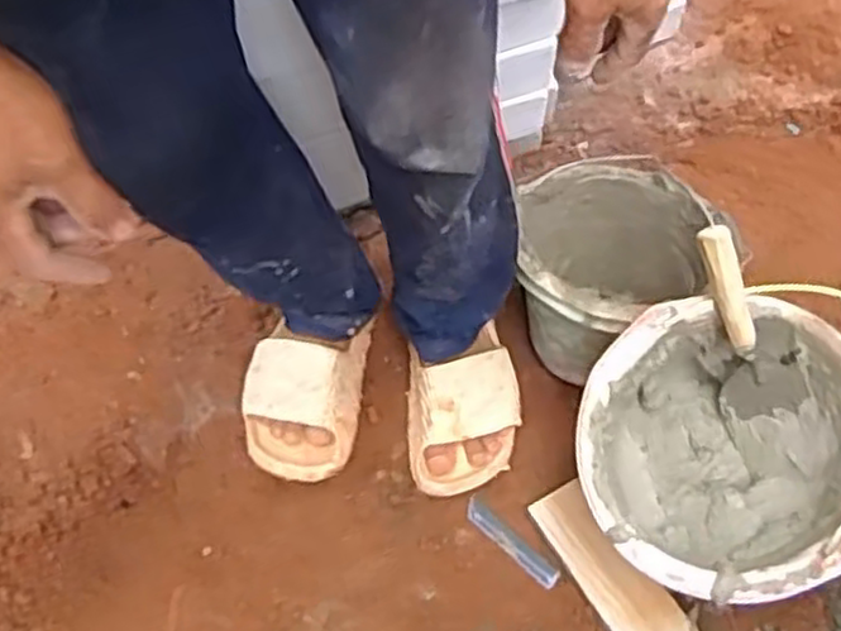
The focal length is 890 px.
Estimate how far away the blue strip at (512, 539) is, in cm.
95.8
